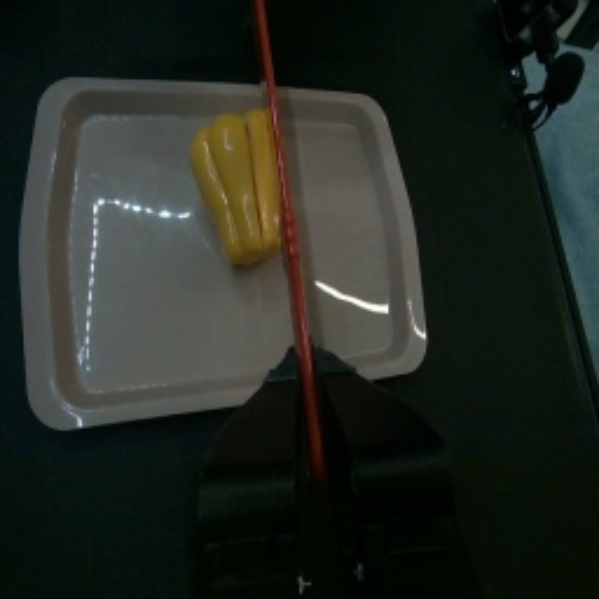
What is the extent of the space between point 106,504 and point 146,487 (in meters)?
0.018

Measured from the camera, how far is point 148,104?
20.5 cm

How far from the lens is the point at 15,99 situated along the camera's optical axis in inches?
7.65

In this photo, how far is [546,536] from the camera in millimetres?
215

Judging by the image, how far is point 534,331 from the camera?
244 millimetres

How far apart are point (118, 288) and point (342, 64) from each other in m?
0.181

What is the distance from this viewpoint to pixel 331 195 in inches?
8.91

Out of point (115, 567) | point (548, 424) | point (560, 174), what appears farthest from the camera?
point (560, 174)

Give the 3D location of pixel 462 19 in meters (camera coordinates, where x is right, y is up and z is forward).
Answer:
(0.128, 0.168, 0.287)

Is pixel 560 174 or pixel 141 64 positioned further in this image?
pixel 560 174

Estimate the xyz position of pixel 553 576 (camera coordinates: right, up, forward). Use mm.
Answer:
(146, -119, 211)

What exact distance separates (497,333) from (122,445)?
0.224 metres

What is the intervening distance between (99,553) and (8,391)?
0.229ft

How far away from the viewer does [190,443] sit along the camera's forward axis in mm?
181

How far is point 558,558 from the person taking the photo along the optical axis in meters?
0.214

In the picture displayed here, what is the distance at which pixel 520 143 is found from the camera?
10.85 inches

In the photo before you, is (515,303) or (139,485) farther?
(515,303)

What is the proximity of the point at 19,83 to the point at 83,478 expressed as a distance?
16.1 centimetres

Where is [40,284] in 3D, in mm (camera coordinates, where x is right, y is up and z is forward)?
(-122, 6, 170)

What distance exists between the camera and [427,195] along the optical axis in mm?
246

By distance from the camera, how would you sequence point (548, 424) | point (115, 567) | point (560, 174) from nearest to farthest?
point (115, 567)
point (548, 424)
point (560, 174)

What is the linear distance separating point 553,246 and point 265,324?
0.214 meters

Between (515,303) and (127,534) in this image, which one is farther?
(515,303)
